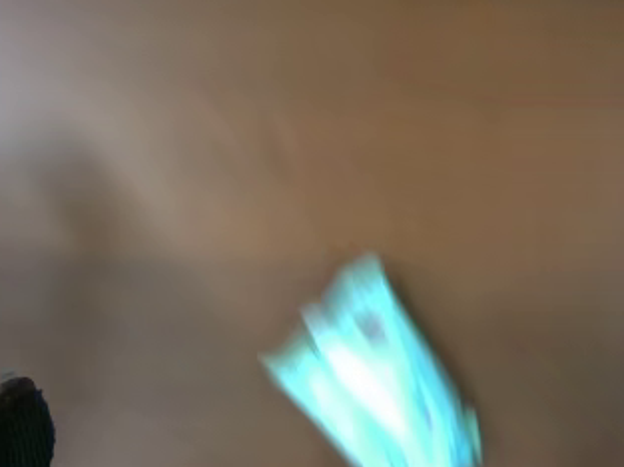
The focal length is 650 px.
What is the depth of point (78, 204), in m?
0.37
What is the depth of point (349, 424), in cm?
34.6
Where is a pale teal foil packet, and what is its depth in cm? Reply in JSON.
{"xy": [355, 370], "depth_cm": 34.2}
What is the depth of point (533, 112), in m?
0.40
